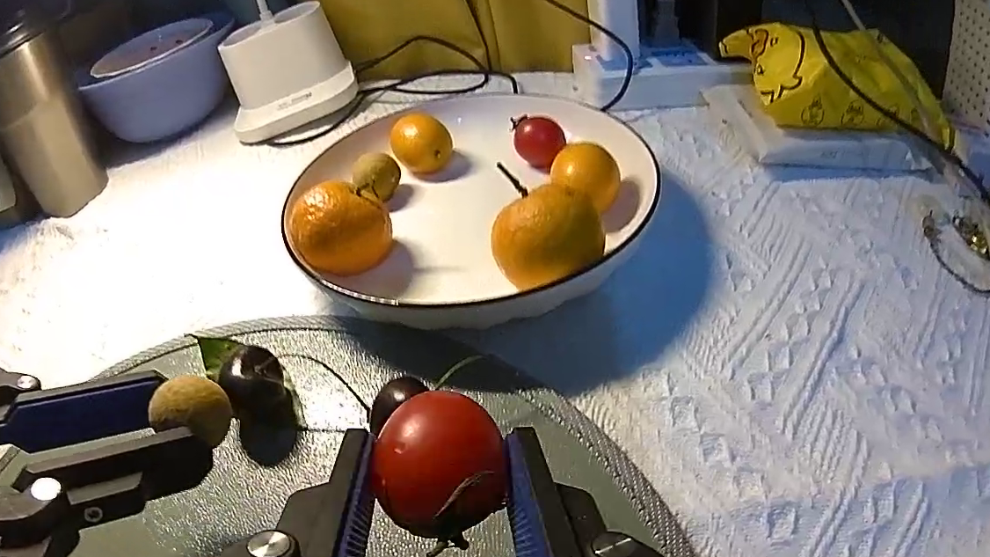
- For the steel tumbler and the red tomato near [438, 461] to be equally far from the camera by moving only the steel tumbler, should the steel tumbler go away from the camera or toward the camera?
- toward the camera
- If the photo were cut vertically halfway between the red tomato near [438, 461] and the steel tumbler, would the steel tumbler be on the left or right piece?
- left
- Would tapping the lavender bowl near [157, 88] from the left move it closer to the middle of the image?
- yes
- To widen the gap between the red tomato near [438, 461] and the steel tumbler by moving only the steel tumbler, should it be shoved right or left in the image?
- left
